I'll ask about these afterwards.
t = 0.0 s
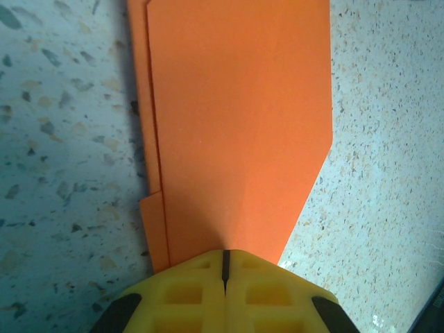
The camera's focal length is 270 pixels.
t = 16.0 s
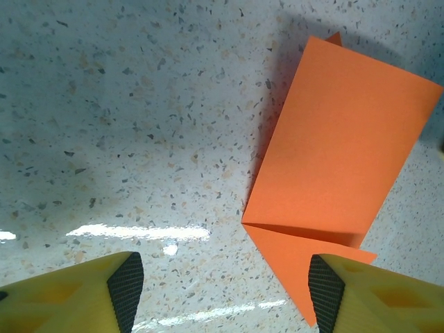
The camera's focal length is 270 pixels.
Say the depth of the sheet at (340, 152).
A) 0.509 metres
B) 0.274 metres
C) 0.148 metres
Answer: C
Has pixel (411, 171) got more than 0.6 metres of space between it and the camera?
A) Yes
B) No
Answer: B
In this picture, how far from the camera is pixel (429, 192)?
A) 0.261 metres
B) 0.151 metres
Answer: A
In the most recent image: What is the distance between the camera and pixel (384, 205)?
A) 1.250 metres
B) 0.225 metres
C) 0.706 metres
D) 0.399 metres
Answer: B
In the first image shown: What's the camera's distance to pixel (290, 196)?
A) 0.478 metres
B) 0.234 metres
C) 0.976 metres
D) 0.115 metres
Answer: D
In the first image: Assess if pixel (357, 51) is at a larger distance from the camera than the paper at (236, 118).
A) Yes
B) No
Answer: A
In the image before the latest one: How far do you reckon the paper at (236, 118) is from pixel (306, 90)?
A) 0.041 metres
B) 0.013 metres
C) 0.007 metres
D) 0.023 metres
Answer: A
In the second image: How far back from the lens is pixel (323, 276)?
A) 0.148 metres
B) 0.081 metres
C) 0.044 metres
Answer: B
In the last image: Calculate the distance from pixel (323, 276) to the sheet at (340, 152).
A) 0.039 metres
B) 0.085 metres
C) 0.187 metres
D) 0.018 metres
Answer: B
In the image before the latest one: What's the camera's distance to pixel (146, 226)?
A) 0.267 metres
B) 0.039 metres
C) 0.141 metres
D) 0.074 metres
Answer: D
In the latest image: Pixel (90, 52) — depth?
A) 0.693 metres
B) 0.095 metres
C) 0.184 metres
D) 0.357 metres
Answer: B
